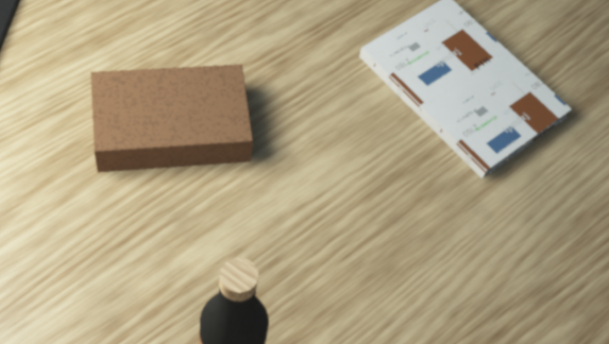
Operator: Tell me if pixel (287, 199) is beyond 200 centimetres from the camera. Return a boolean.
Robot: False
Operator: So how far away from us is the bottle near (233, 336) in this picture?
Robot: About 79.5 centimetres
Operator: How far is the box near (170, 118) from me, looking through this camera?
Robot: About 104.4 centimetres
Operator: I need the actual distance from the book near (464, 85) to the box near (170, 118), not the on-screen one.
Robot: About 35.6 centimetres
